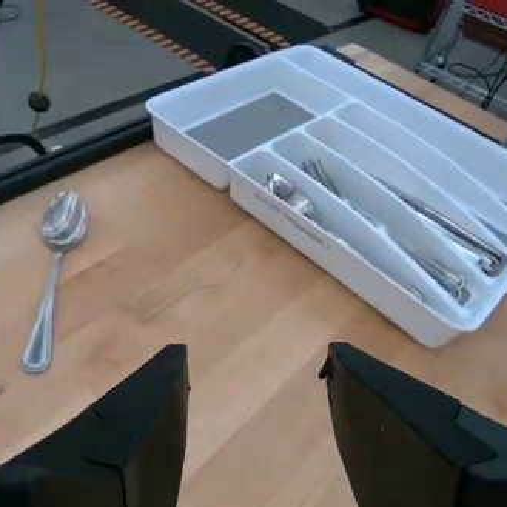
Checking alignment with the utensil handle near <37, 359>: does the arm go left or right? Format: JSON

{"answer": "left"}

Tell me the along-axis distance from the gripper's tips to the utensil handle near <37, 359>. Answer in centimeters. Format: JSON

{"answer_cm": 22.8}

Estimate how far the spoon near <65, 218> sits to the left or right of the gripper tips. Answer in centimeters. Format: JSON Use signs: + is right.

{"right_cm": -13.8}

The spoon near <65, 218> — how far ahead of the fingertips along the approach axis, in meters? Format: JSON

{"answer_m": 0.339}

